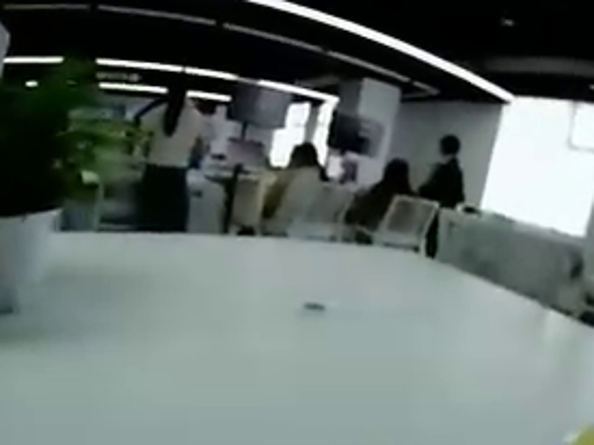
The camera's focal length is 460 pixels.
Q1. closest to cam between the white pot @ (x=5, y=266) and the large white oval table @ (x=139, y=420)?
A1. the large white oval table

Q2. Estimate the distance from the camera to point (x=268, y=422). Give it in meters.
A2. 0.366 meters

Q3. Which is closer to the camera if you compare point (x=387, y=44) and point (x=424, y=405)?
A3. point (x=424, y=405)

Q4. Point (x=551, y=275) is how far from the camera in meters?
A4. 1.143 meters

Q5. How much farther into the scene does point (x=532, y=176) lie than point (x=217, y=262) in meters?
A5. 3.885 meters

Q6. Estimate how far the white pot @ (x=5, y=266) lies from the large white oval table @ (x=139, y=420) in the physical scene. Give it in meters.
A6. 0.308 meters

Q7. Distance from camera to point (x=61, y=130): does it exceed 0.37 meters? Reply YES or NO.
A7. YES

Q8. Work out how far point (x=387, y=44) is from point (x=532, y=176). Give it in meters.
A8. 2.221 meters

